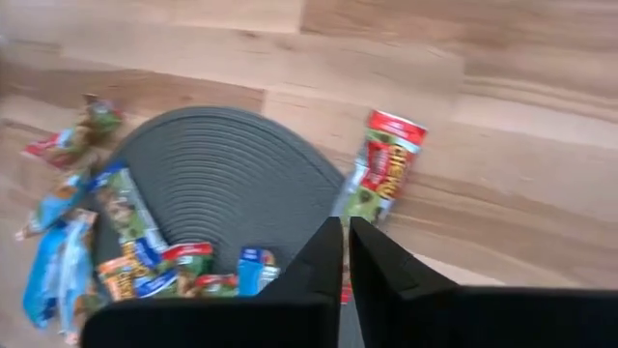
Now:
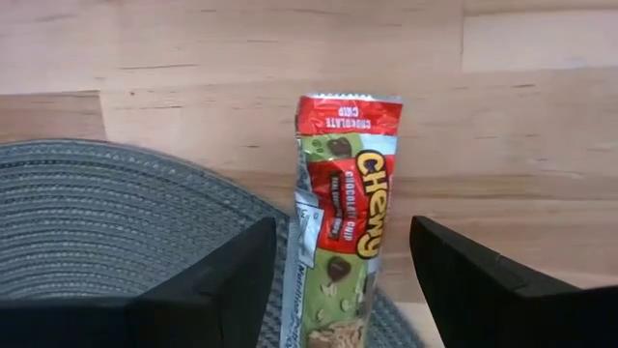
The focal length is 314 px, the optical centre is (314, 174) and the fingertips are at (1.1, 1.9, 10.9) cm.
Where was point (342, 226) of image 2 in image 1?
[374, 176]
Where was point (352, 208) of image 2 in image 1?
[381, 168]
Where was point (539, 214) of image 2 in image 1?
[479, 209]
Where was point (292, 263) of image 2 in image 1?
[344, 191]
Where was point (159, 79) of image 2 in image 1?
[299, 91]
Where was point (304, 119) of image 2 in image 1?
[371, 120]
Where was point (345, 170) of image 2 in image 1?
[383, 149]
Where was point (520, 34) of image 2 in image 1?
[486, 108]
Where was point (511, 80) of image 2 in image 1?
[477, 131]
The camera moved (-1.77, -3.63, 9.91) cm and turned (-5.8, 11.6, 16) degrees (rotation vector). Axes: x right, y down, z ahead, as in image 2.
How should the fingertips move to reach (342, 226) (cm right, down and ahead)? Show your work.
In image 1: (374, 176)
Lens distortion: small
Without the rotation = (374, 176) rotated by (5.8, -11.6, -16) degrees = (304, 137)
Shift in y = 137 − 226 = -89 px
Pixels from centre = 137 − 174 = -37 px
Depth = (focal length × move down − pixels from centre × move ahead) / shift = (314 × (-3.63) − (-37) × 9.91) / (-89) = (-1139.82 − (-366.67)) / (-89) = -773.15 / (-89) = 8.7 cm
Right of the camera = (x − centre x) × depth / focal length = (342 − 314) × 8.7 / 314 = 0.8 cm
Down from the camera = (y − centre y) × depth / focal length = (226 − 174) × 8.7 / 314 = 1.4 cm
Offset = (right, down, depth) − fingertips = (0.8, 1.4, 8.7) − (1.1, 1.9, 10.9) = (-0.3, -0.5, -2.2) cm
Would closing now pinch that exact spot? maybe
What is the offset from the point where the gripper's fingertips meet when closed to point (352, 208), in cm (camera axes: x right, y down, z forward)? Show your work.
In image 1: (381, 168)
Lens distortion: small
Without the rotation = (381, 168) rotated by (5.8, -11.6, -16) degrees = (309, 127)
Shift in y = 127 − 208 = -81 px
Pixels from centre = 127 − 174 = -47 px
Depth = (focal length × move down − pixels from centre × move ahead) / shift = (314 × (-3.63) − (-47) × 9.91) / (-81) = (-1139.82 − (-465.77)) / (-81) = -674.05 / (-81) = 8.3 cm
Right of the camera = (x − centre x) × depth / focal length = (352 − 314) × 8.3 / 314 = 1.0 cm
Down from the camera = (y − centre y) × depth / focal length = (208 − 174) × 8.3 / 314 = 0.9 cm
Offset = (right, down, depth) − fingertips = (1.0, 0.9, 8.3) − (1.1, 1.9, 10.9) = (-0.1, -1.0, -2.6) cm
Would closing now pinch that exact spot? no
